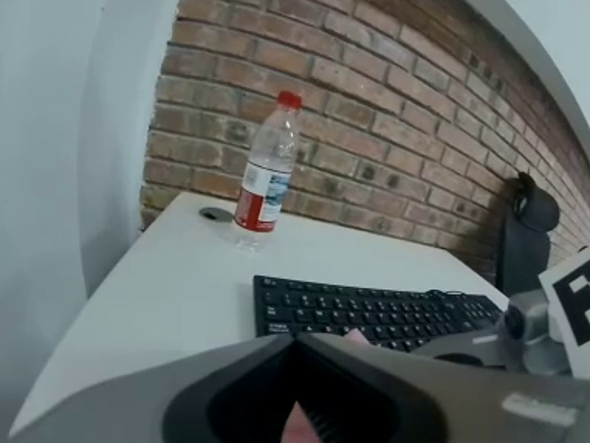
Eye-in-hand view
### Estimate how far the bottle at (265,183) lies from the keyboard at (375,309) in the physical scene. Use inches. No need to be exact. Number only.
8

### What is the longest measurement of the bottle at (265,183), in inches? No need to be exact. Number only.
8

### Depth to the keyboard at (375,309), please. Use inches. No need to be exact. Number only.
9

### Judging by the image, how wide do you think the bottle at (265,183) is, in inches? No need to be exact. Number only.
2

### What's the range from the camera to the bottle at (265,183), in inches? No need to be exact. Number only.
12

